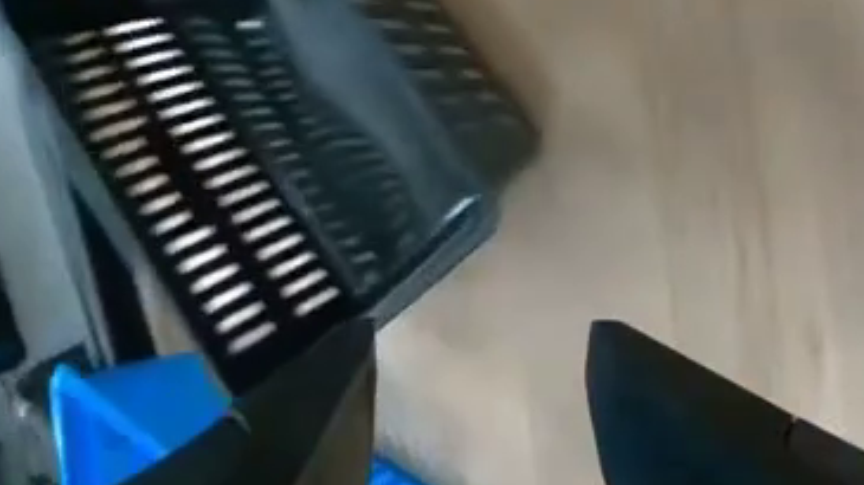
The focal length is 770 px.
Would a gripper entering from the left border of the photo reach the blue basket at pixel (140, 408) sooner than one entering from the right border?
Yes.
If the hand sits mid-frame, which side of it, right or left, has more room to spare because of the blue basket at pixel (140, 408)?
Right.
